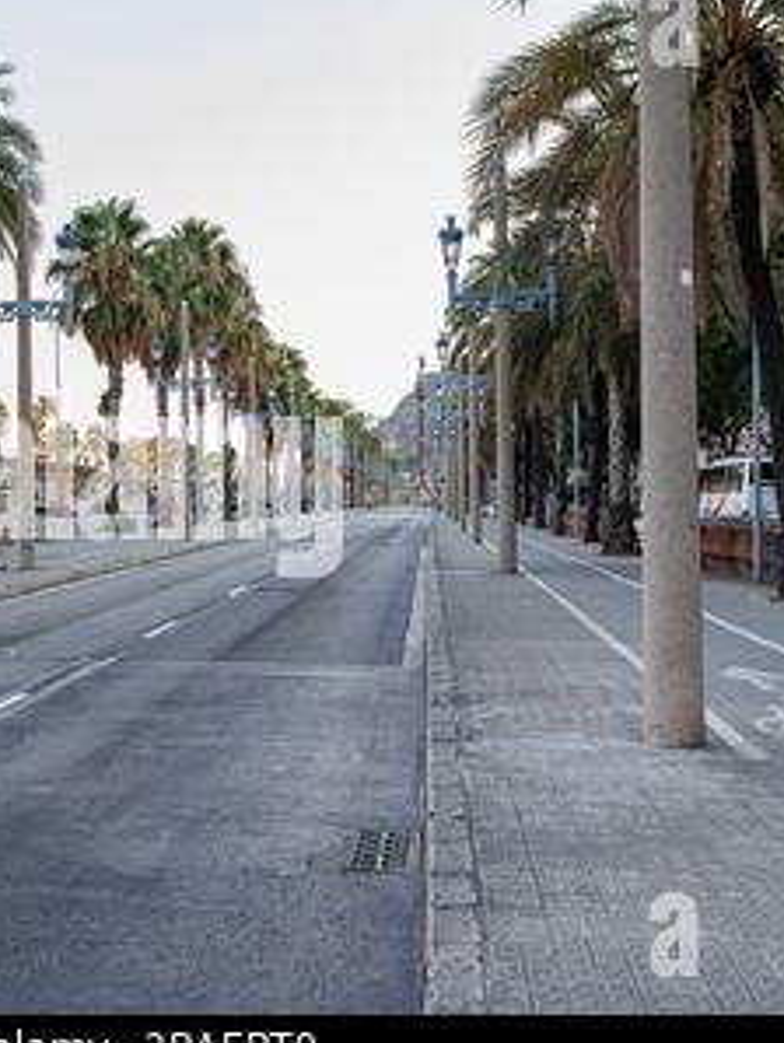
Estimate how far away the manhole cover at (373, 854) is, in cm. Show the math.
Endpoints: (349, 853), (407, 853)
Physical span ≈ 28.6 cm
Span in the image = 407 − 349 = 58 px
Focal length ≈ 1640 px
Distance from the camera = focal length × physical span ÷ span in the image = 1640 × 28.6 ÷ 58 = 808.7 cm
